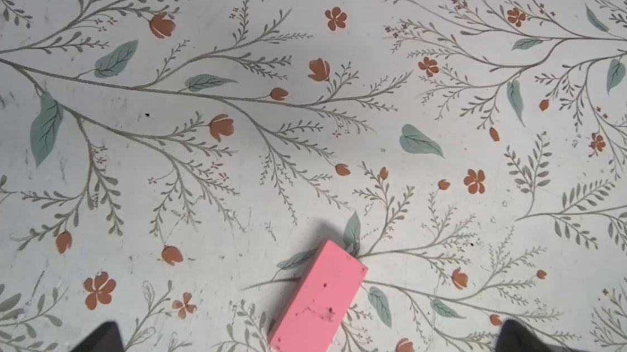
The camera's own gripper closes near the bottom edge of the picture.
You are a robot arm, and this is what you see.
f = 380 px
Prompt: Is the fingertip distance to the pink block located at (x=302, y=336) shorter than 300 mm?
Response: yes

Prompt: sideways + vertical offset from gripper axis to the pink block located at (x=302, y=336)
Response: 2 mm left and 94 mm down

